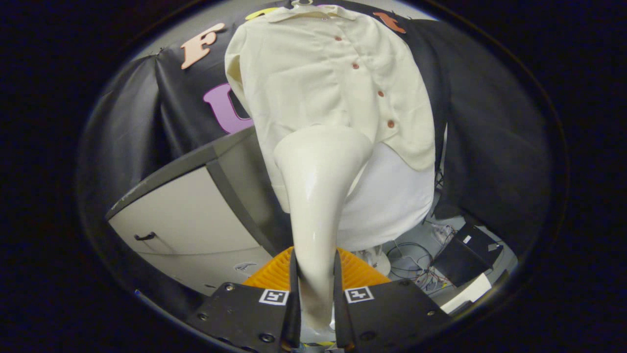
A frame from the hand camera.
[request] Is the white padded board seen at x=392, y=201 further away from the camera than the cream button-up shirt seen at x=323, y=83?
[reply] yes
[request] Is the surface at x=251, y=154 further away from the camera than the cream garment steamer seen at x=318, y=196?
[reply] yes
[request] Is the surface at x=405, y=184 further away from the camera than the surface at x=242, y=261?
[reply] yes
[request] Is the surface at x=399, y=204 further away from the camera than the surface at x=219, y=268?
[reply] yes
[request] Is the surface at x=337, y=114 further away from the camera than the surface at x=413, y=188?
[reply] no
[request] Let me check the distance from the white padded board seen at x=392, y=201 to the surface at x=337, y=114. Report lengths in centimeters.
[reply] 24.4
